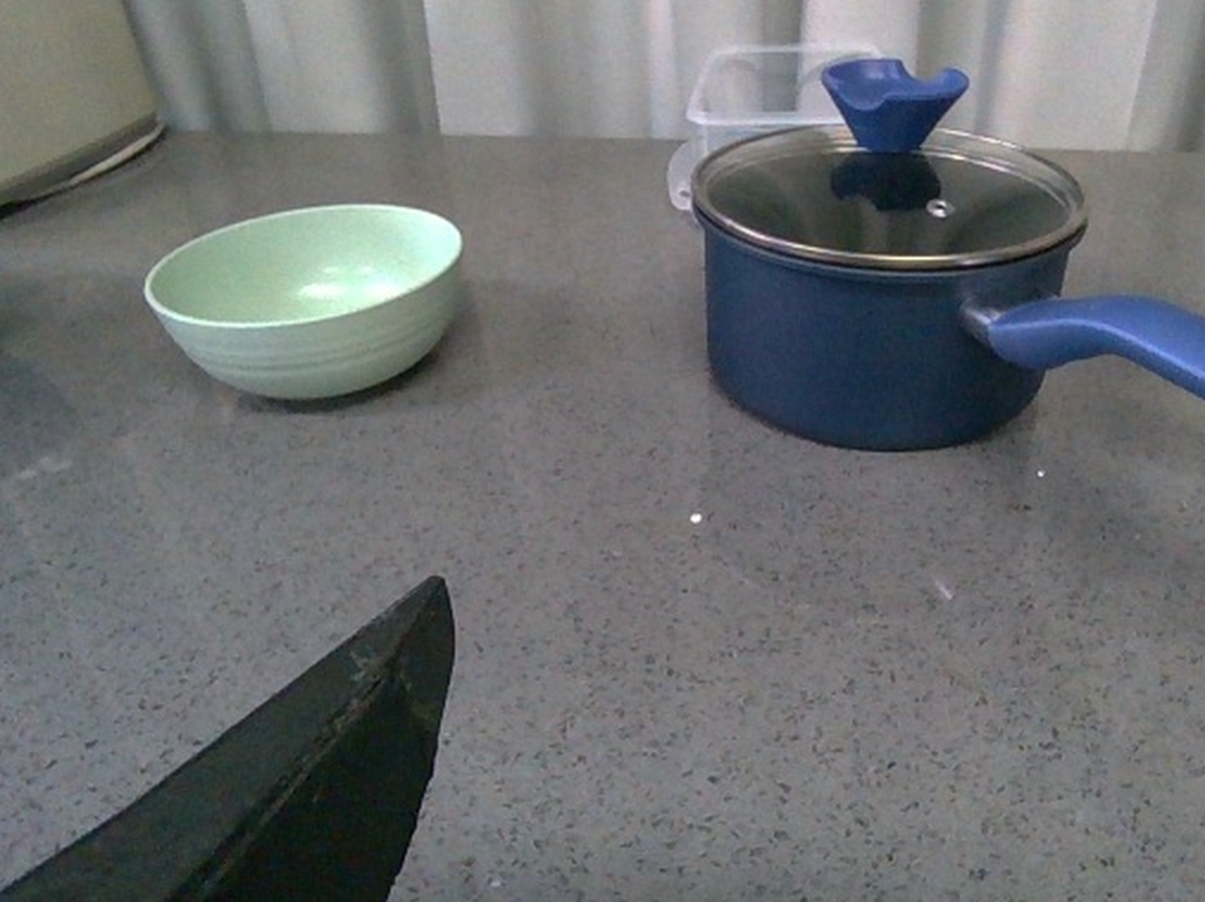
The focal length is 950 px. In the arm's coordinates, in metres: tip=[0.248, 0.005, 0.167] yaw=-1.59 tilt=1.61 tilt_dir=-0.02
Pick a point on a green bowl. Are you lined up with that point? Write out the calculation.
Green bowl: pixel (306, 298)
Where the gripper would land if it went straight down: below the picture
Error right in the picture ~ -0.232 m
Error up in the picture ~ 0.363 m
Picture right, in the arm's axes = (cos(yaw), sin(yaw)) = (cos(-1.59), sin(-1.59)) = (-0.019, -1.000)
Picture up, in the arm's axes = (-sin(yaw), cos(yaw)) = (1.000, -0.019)
Move = error right * picture right + error up * picture up = -0.232 * (-0.019, -1.000) + 0.363 * (1.000, -0.019) = (0.367, 0.225) m
Goal = tip + move = (0.248, 0.005) + (0.367, 0.225) = (0.615, 0.230) m
Length of the move = sqrt(0.367**2 + 0.225**2) = 0.430 m
Lined up (within 0.02 m)? 0.430 >= 0.02, so no
